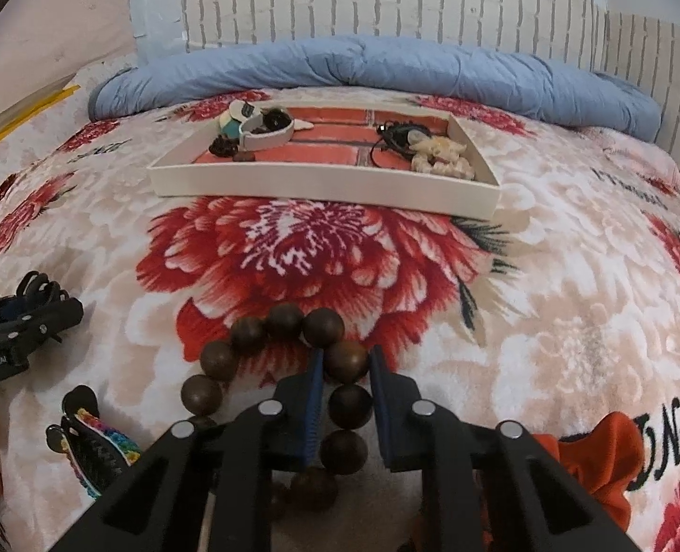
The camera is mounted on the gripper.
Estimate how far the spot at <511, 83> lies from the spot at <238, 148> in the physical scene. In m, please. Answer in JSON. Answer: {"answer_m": 0.686}
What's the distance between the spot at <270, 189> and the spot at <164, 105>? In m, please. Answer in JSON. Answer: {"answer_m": 0.800}
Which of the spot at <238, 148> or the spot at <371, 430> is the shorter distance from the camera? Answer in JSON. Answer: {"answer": "spot at <371, 430>"}
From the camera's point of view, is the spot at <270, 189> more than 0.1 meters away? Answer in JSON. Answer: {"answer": true}
